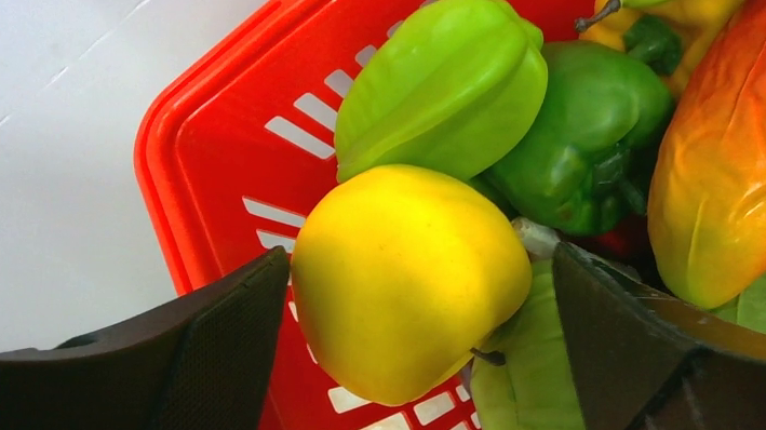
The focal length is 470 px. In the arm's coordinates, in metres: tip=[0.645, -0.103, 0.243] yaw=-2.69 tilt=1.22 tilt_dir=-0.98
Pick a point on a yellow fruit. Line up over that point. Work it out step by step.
Yellow fruit: at (411, 264)
Where the gripper would land: (423, 255)
Error right in the image ≈ 0.004 m
Error up in the image ≈ -0.006 m
Image right, in the arm's axes = (cos(yaw), sin(yaw)) = (cos(-2.69), sin(-2.69)) = (-0.900, -0.436)
Image up, in the arm's axes = (-sin(yaw), cos(yaw)) = (0.436, -0.900)
Move = error right × image right + error up × image up = 0.004 × (-0.900, -0.436) + (-0.006) × (0.436, -0.900) = (-0.006, 0.004) m
Target = tip + move = (0.645, -0.103) + (-0.006, 0.004) = (0.639, -0.099) m
Distance to move = √((-0.006)² + 0.004²) = 0.007 m
Lined up before the move (within 0.02 m)? 0.007 < 0.02, so yes
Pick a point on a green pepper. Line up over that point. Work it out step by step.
Green pepper: at (573, 175)
Where the gripper would land: (423, 255)
Error right in the image ≈ 0.047 m
Error up in the image ≈ 0.030 m
Image right, in the arm's axes = (cos(yaw), sin(yaw)) = (cos(-2.69), sin(-2.69)) = (-0.900, -0.436)
Image up, in the arm's axes = (-sin(yaw), cos(yaw)) = (0.436, -0.900)
Move = error right × image right + error up × image up = 0.047 × (-0.900, -0.436) + 0.030 × (0.436, -0.900) = (-0.029, -0.047) m
Target = tip + move = (0.645, -0.103) + (-0.029, -0.047) = (0.616, -0.150) m
Distance to move = √((-0.029)² + (-0.047)²) = 0.055 m
Lined up before the move (within 0.02 m)? 0.055 ≥ 0.02, so no
